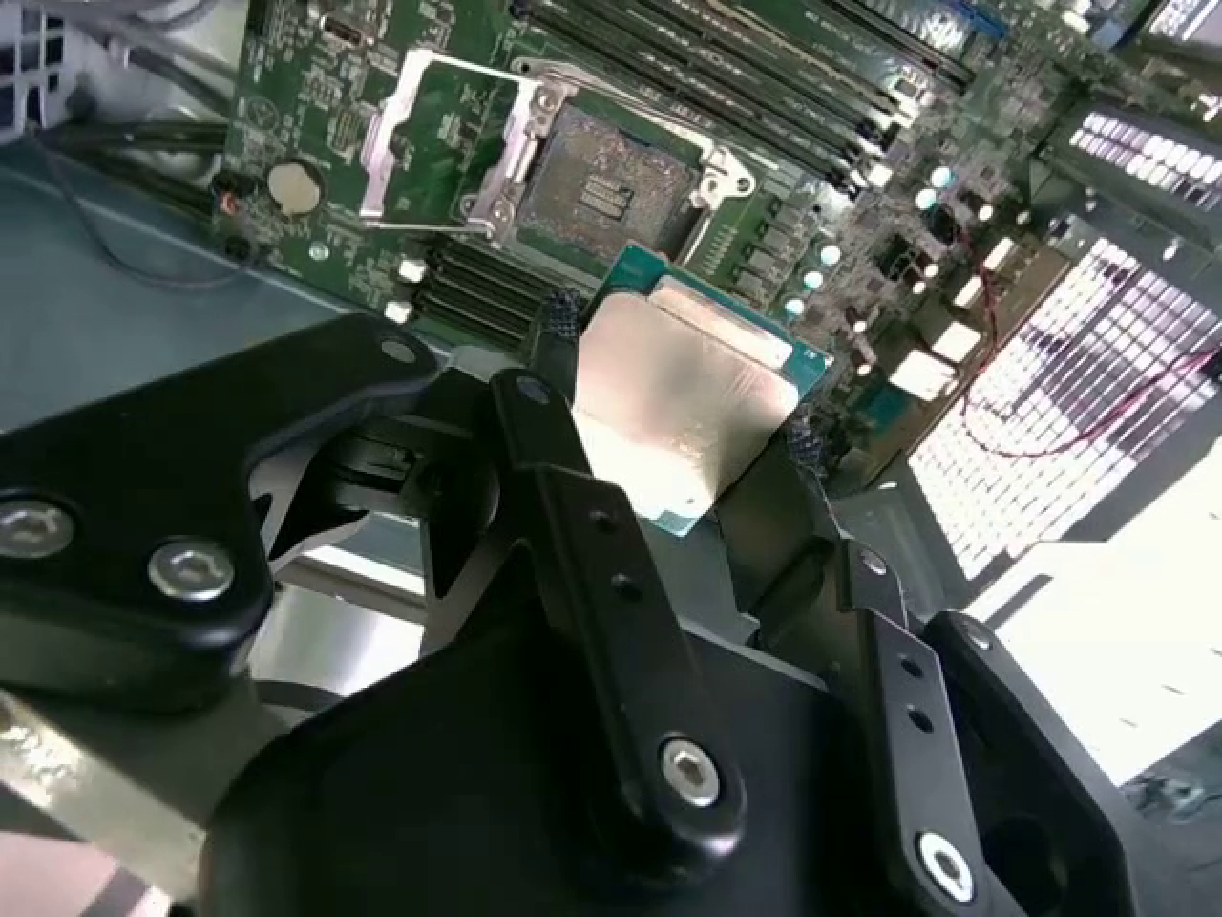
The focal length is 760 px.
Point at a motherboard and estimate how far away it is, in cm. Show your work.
Location: (447, 163)
Endpoints: (218, 227), (1037, 227)
Span in the image = 1037 − 218 = 819 px
Real span ≈ 33.3 cm
Distance = focal length × real span / span in the image = 760 × 33.3 / 819 = 30.9 cm
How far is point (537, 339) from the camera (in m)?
0.131
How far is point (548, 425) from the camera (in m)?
0.103
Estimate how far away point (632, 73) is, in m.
0.275
